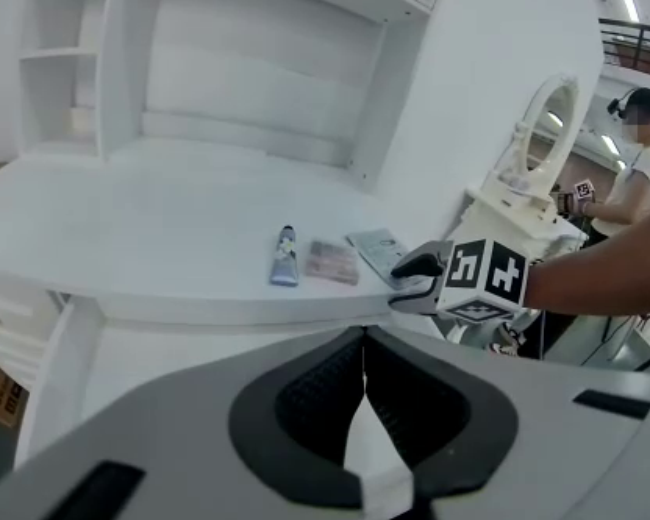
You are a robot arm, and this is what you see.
**In this picture, how far from the camera is pixel (564, 135)?**
0.911 m.

**Let me know the depth of pixel (475, 106).**
0.756 m.

**Which is closer to the camera if you compare pixel (144, 267) and pixel (227, 74)?**
Pixel (144, 267).

**Where along the depth axis is pixel (380, 141), counting from the camera?**
0.596 m.

**Is pixel (169, 324) less than 0.16 m away from where the picture was taken? True or false?**
False.

**Guess how far pixel (183, 44) is from the lens.**
0.455 m.

